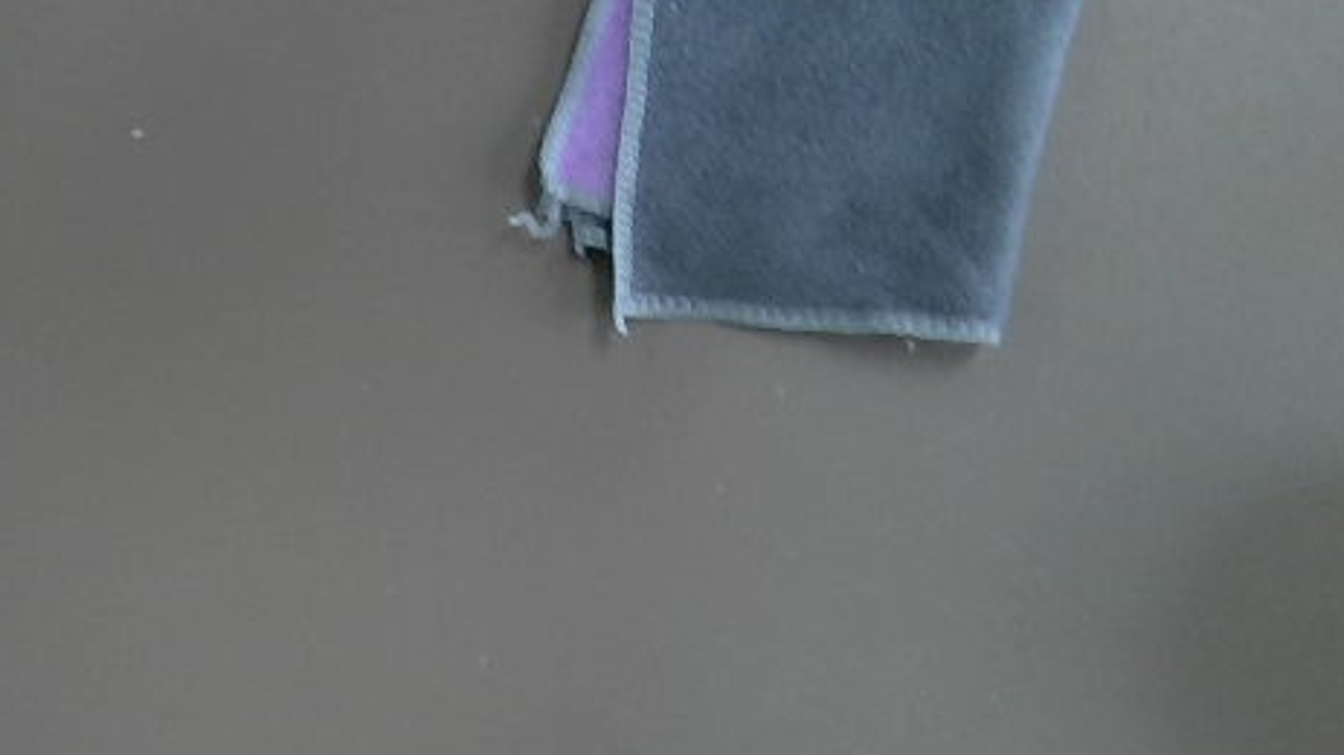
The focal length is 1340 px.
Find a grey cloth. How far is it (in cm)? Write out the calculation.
Position in the image: (857, 13)
Edge pixels: (629, 67), (1055, 91)
Span in the image = √((1055 - 629)² + (91 - 67)²) = 427 px
Physical span ≈ 11.3 cm
Distance from the camera = focal length × physical span / span in the image = 1340 × 11.3 / 427 = 35.5 cm
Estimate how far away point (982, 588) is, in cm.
37.0
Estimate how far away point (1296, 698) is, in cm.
36.4
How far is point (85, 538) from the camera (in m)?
0.389
